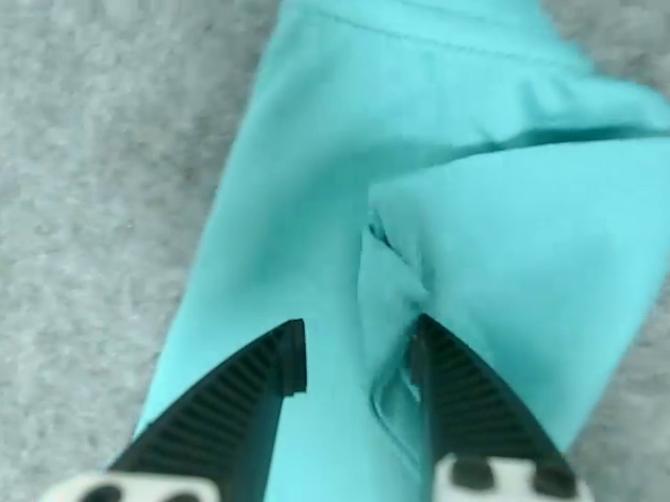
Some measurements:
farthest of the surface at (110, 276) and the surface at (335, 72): The surface at (110, 276).
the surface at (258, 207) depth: 0.146m.
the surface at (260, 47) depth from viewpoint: 0.148m.
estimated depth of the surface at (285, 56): 0.144m.
